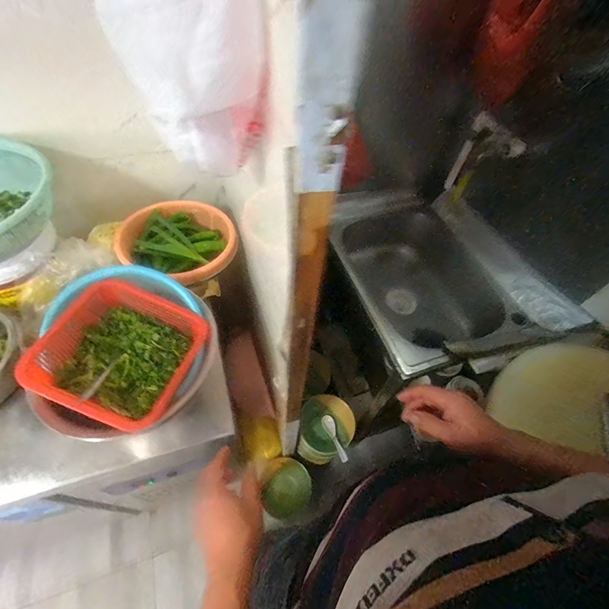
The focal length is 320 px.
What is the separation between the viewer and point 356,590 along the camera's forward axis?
0.720ft

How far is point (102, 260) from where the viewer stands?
68.5cm

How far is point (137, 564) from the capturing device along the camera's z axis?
3.934ft

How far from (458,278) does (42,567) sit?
1782 millimetres

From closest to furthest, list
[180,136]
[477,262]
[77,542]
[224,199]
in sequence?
[180,136]
[224,199]
[477,262]
[77,542]

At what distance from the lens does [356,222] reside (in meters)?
1.173

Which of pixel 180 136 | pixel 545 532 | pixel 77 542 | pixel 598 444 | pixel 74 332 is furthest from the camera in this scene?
pixel 77 542

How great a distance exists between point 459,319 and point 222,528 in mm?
1037

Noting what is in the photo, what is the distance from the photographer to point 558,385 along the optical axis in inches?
27.55

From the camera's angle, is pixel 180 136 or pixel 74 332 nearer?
pixel 180 136

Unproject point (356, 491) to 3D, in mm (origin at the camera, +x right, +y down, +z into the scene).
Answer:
(69, 248, 426)

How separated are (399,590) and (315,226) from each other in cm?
28.2

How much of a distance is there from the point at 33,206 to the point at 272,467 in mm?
1115

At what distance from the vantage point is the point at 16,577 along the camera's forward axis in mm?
1141

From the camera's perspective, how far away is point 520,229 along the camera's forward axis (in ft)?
2.975

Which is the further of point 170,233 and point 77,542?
point 77,542

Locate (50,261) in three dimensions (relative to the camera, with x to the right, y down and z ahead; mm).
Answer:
(-495, -85, 628)

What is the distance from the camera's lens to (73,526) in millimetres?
1193

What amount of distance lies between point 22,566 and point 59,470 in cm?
97.4

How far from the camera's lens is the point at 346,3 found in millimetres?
187

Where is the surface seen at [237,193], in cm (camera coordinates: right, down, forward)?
(-18.9, -31.3, 90.7)

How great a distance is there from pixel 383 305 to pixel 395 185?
16.89 inches
